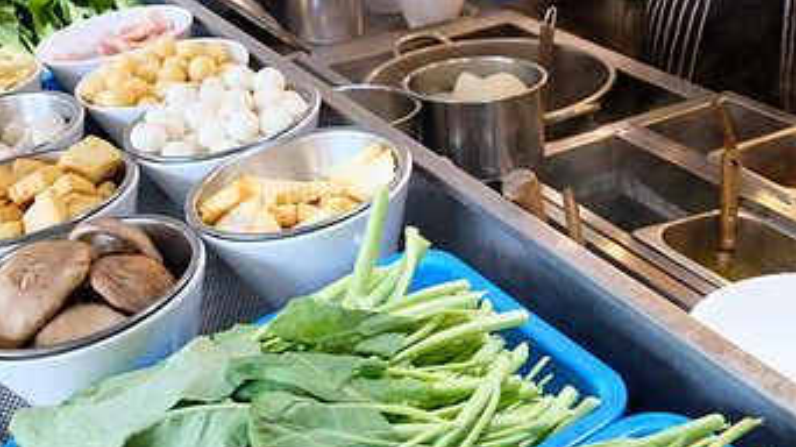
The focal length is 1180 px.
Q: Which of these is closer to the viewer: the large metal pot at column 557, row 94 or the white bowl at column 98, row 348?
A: white bowl
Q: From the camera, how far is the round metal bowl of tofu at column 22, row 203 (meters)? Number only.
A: 0.926
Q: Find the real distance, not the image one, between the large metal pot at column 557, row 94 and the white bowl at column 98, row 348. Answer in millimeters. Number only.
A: 987
